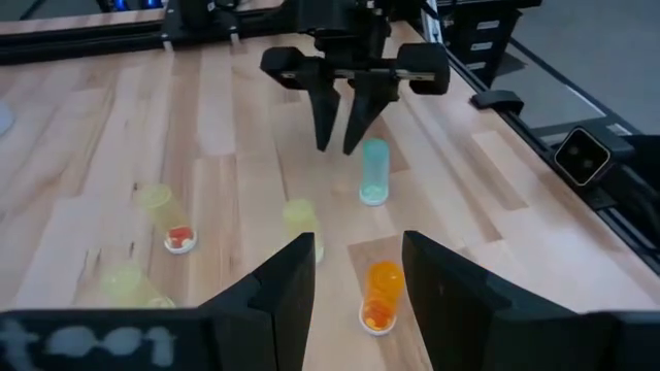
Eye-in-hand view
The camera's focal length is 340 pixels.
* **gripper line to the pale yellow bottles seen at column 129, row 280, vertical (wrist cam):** 6.6 cm down
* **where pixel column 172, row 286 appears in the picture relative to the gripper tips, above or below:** below
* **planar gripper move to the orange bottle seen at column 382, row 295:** 1.9 cm to the right / 7.2 cm down
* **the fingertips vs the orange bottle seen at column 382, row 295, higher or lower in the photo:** higher
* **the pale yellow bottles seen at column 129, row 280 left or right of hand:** left
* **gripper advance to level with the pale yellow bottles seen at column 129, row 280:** 7.3 cm
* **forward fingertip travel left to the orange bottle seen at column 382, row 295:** 6.9 cm
